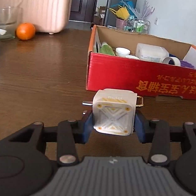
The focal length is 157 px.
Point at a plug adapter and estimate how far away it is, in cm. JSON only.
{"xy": [113, 113], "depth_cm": 13.6}
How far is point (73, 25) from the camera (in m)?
3.93
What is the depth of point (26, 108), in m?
0.20
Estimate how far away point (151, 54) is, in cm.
40.7
